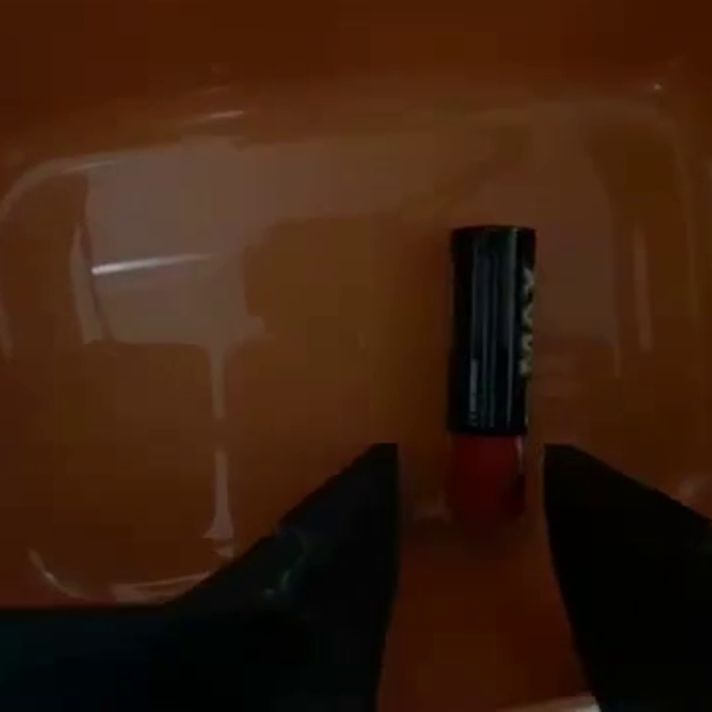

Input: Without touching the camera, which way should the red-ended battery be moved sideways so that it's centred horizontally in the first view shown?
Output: left
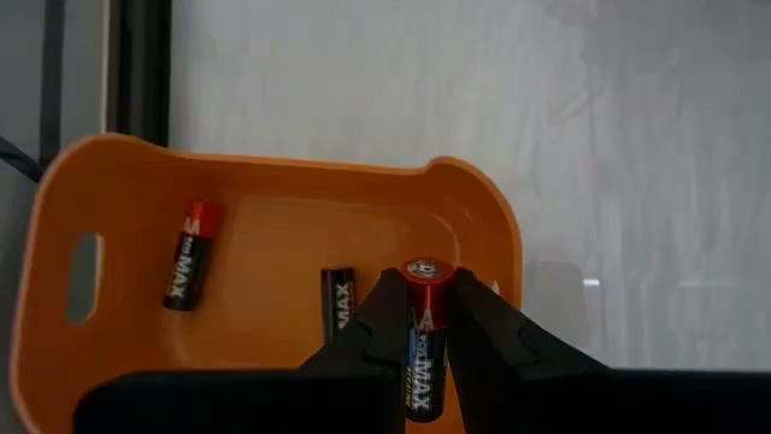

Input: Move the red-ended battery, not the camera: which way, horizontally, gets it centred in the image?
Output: right
